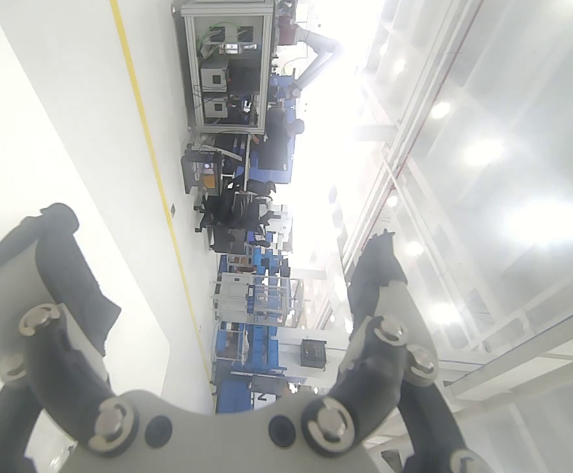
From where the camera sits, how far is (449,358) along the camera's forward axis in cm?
615.7

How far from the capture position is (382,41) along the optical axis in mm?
7151

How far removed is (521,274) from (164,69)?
604.4 centimetres

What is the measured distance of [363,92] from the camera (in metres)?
7.58

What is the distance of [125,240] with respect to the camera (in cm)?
183.8

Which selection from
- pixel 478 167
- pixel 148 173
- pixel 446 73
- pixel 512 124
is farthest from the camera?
pixel 446 73

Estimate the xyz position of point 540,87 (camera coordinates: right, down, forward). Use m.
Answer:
(3.743, -2.298, 5.255)

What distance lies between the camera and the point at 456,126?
6.61m

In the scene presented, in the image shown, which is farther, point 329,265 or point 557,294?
point 329,265

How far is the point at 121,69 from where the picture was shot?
5.308ft

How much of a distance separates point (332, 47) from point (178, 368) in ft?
13.79

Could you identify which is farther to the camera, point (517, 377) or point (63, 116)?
point (517, 377)

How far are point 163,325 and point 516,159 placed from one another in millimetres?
6080

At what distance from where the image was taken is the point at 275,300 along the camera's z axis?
6291mm

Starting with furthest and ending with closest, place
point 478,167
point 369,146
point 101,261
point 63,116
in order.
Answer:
point 369,146 → point 478,167 → point 63,116 → point 101,261

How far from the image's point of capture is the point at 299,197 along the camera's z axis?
726.1cm

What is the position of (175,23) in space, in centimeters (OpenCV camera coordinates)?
(-107.1, -202.9, 249.5)

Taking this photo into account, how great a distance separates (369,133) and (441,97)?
150.8 cm

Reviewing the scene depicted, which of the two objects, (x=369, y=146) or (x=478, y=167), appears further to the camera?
(x=369, y=146)

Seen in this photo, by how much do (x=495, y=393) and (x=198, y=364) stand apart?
527.0 cm

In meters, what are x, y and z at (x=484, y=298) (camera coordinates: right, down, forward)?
(3.360, 1.084, 6.024)

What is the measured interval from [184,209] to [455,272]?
556.5cm

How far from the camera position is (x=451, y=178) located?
6717 mm
